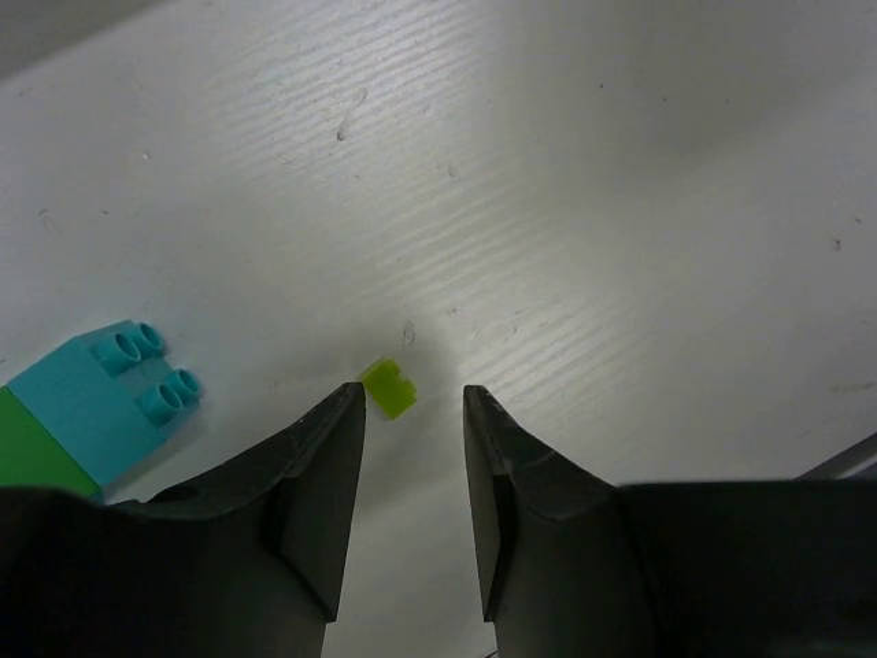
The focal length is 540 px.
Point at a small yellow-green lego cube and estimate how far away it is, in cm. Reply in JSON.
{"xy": [393, 394], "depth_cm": 16.2}
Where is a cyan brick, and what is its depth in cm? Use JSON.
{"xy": [104, 394], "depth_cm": 12.3}
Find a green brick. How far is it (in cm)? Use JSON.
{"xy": [32, 455], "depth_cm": 12.3}
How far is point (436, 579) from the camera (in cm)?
18.0
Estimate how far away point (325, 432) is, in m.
0.104
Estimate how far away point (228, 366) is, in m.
0.157
